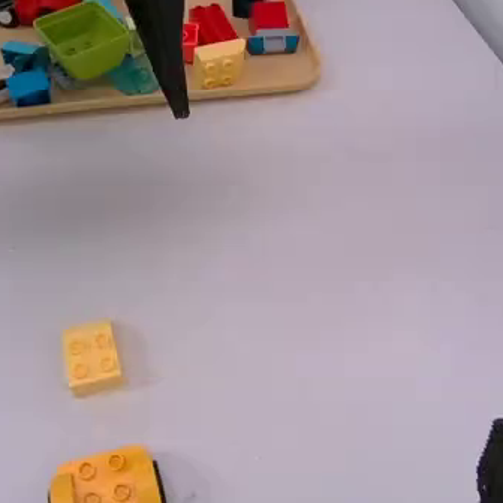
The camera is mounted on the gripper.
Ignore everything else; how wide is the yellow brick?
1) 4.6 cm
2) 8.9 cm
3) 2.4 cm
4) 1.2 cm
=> 1)
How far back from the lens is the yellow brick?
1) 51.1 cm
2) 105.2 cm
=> 1)
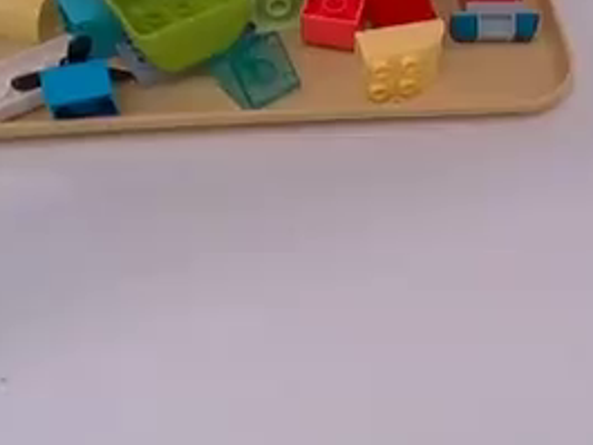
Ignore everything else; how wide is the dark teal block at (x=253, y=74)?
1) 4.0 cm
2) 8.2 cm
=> 1)
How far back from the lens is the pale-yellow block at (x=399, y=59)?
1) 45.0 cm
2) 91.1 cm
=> 1)
